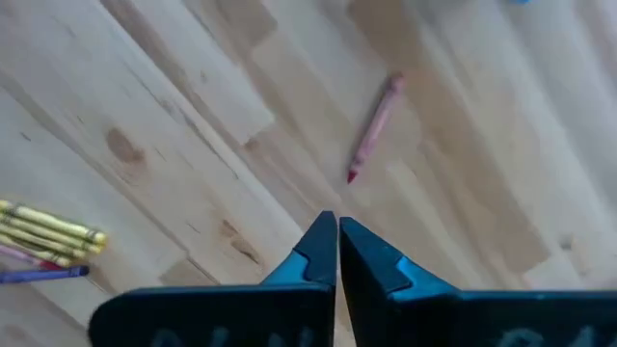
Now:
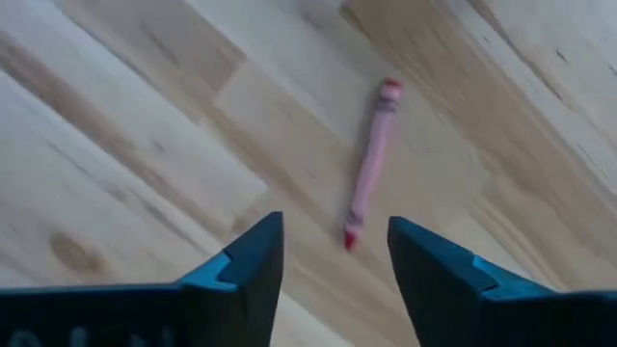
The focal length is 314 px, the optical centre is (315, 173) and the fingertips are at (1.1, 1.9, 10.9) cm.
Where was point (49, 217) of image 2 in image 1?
[110, 116]
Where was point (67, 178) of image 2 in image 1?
[130, 88]
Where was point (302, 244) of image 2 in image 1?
[298, 172]
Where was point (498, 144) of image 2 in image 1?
[433, 119]
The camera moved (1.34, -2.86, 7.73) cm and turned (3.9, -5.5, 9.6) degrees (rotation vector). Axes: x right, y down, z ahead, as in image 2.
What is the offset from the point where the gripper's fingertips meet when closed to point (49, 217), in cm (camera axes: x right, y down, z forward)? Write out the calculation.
Same point in image 1: (110, 116)
Lens distortion: small
With the camera's turn undone = (110, 116) rotated by (-3.9, 5.5, -9.6) degrees = (147, 171)
Parallax in x = 147 − 49 = 98 px
Pixels from centre = 147 − 315 = -168 px
Depth = (focal length × move right − pixels from centre × move ahead) / parallax = (314 × 1.34 − (-168) × 7.73) / 98 = (420.76 − (-1298.64)) / 98 = 1719.4 / 98 = 17.5 cm
Right of the camera ≈ -15.0 cm
Down from the camera ≈ 2.5 cm
Offset = (right, down, depth) − fingertips = (-15.0, 2.5, 17.5) − (1.1, 1.9, 10.9) = (-16.1, 0.6, 6.6) cm
Would the fingertips close on that exact spot? no
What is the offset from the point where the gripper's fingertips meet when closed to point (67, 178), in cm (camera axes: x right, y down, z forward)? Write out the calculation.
Same point in image 1: (130, 88)
Lens distortion: small
With the camera's turn undone = (130, 88) rotated by (-3.9, 5.5, -9.6) degrees = (161, 142)
Parallax in x = 161 − 67 = 94 px
Pixels from centre = 161 − 315 = -154 px
Depth = (focal length × move right − pixels from centre × move ahead) / parallax = (314 × 1.34 − (-154) × 7.73) / 94 = (420.76 − (-1190.42)) / 94 = 1611.18 / 94 = 17.1 cm
Right of the camera ≈ -13.7 cm
Down from the camera ≈ 0.3 cm
Offset = (right, down, depth) − fingertips = (-13.7, 0.3, 17.1) − (1.1, 1.9, 10.9) = (-14.8, -1.6, 6.2) cm
Would the fingertips close on that exact spot? no
